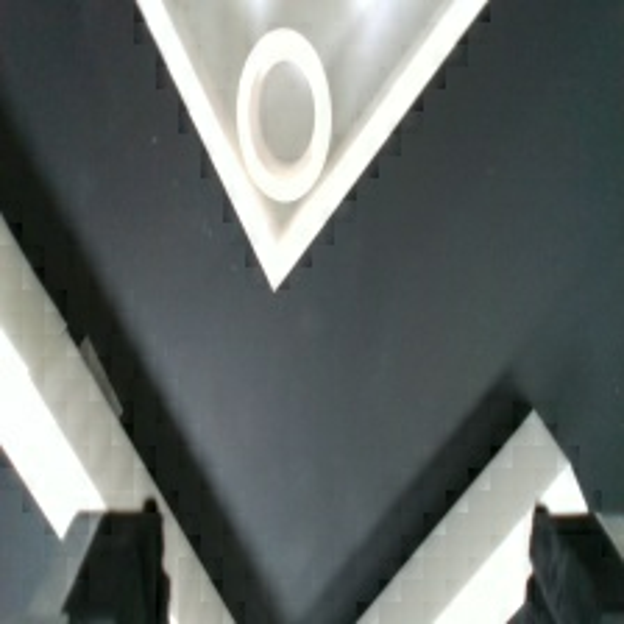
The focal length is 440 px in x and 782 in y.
Let me check the distance from point <594, 151> to the round socket at <279, 107>. (in centimeters) No need to be exact. Answer: My estimate is 13 centimetres.
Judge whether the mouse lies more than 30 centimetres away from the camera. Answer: I can't see the mouse here.
Give me the range from the camera to point <235, 302>. (in centimeters) No need to be exact. Answer: 19 centimetres from the camera.
Guess how far point <410, 126> is from the lens. (in centimeters) No need to be exact. Answer: I'd say 18 centimetres.
